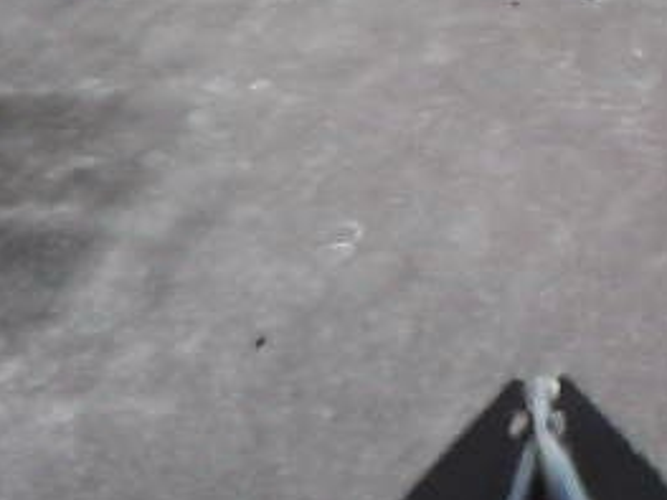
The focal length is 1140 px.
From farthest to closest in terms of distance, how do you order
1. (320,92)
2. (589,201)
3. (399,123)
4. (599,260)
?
(320,92) → (399,123) → (589,201) → (599,260)

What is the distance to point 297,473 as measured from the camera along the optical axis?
29.9cm

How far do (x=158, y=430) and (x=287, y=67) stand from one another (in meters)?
0.211

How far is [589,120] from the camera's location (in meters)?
0.411

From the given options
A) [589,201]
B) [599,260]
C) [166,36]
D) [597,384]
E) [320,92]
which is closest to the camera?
[597,384]

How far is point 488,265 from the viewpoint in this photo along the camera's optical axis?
35.3 centimetres

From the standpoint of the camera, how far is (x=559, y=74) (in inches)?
17.53

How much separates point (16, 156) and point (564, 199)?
0.712ft

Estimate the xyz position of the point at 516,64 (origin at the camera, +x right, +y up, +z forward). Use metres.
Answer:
(0.073, 0.075, 0.458)

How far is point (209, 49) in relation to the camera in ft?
1.702

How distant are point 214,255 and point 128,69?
15.9 centimetres

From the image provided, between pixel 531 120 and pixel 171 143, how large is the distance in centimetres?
13.8

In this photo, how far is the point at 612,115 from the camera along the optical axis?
0.412 meters

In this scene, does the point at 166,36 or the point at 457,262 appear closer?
the point at 457,262

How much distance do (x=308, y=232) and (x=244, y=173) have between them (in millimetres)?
50

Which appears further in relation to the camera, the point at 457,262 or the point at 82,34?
the point at 82,34

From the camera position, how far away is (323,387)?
32.4 centimetres

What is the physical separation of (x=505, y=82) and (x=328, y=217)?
0.343 feet

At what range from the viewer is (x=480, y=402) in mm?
306

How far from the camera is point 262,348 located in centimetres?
34.2

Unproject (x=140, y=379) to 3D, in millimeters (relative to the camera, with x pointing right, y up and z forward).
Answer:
(-53, -36, 343)

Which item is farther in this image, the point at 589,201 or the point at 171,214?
the point at 171,214

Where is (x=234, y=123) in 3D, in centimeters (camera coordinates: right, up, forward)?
(-3.8, 5.0, 45.8)
